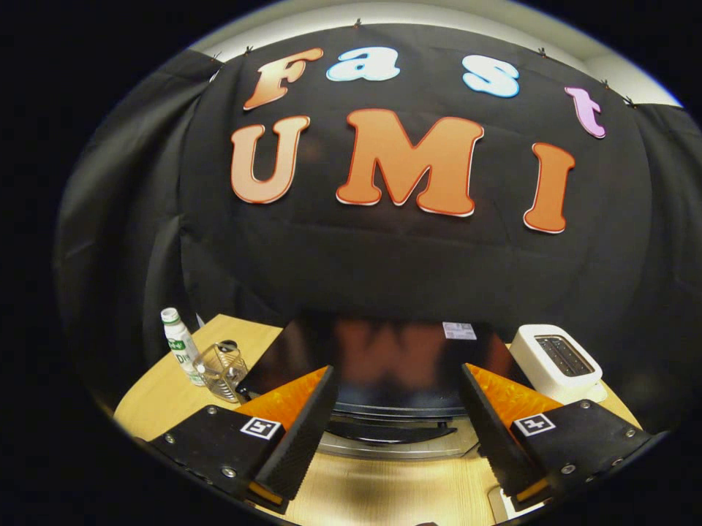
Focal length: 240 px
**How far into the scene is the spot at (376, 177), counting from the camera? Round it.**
56 cm

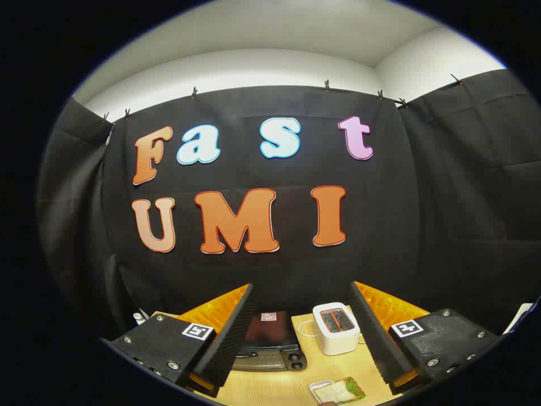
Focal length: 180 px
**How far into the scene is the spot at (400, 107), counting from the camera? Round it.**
83 cm

